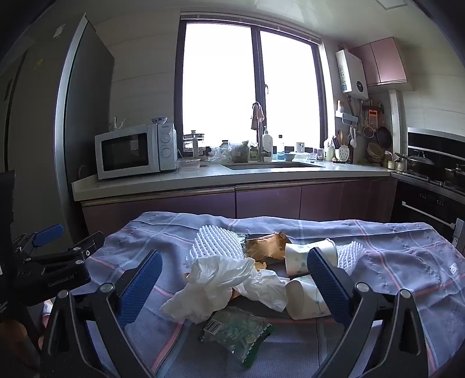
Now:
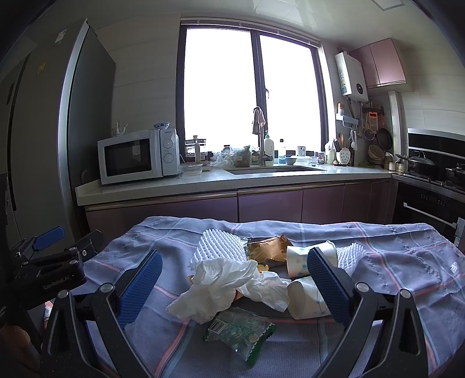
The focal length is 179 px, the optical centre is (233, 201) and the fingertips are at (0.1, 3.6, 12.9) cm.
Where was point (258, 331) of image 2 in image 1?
[256, 332]
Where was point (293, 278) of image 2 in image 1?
[292, 277]
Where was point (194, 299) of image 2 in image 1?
[189, 298]
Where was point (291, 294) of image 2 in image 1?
[290, 294]
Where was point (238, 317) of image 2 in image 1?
[235, 317]
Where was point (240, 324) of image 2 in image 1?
[236, 324]
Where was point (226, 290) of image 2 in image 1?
[223, 289]
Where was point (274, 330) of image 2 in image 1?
[272, 330]
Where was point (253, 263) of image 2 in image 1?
[250, 261]
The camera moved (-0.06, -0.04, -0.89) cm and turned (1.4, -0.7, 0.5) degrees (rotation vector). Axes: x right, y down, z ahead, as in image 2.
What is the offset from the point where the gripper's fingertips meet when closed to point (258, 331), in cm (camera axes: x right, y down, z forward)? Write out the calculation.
Same point in image 1: (256, 332)
Lens distortion: too large to triangulate
Estimated depth ≈ 15.8 cm
Right of the camera ≈ 2.8 cm
Down from the camera ≈ 14.5 cm
Offset = (right, down, depth) − fingertips = (2.8, 14.5, 15.8) − (0.1, 3.6, 12.9) = (2.7, 10.9, 2.9) cm
If I closed now, would that point be between the fingertips? no
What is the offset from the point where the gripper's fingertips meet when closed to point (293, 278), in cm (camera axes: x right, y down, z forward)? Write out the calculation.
Same point in image 1: (292, 277)
Lens distortion: too large to triangulate
Estimated depth ≈ 24.9 cm
Right of the camera ≈ 9.4 cm
Down from the camera ≈ 12.1 cm
Offset = (right, down, depth) − fingertips = (9.4, 12.1, 24.9) − (0.1, 3.6, 12.9) = (9.3, 8.5, 12.0) cm
If I closed now, would that point be between the fingertips? no
